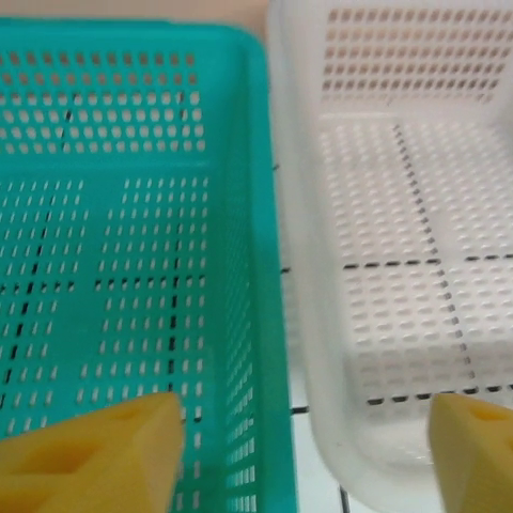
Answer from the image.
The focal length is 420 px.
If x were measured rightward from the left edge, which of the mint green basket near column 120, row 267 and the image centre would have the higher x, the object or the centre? The centre
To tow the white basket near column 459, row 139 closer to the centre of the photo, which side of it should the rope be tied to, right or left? Left
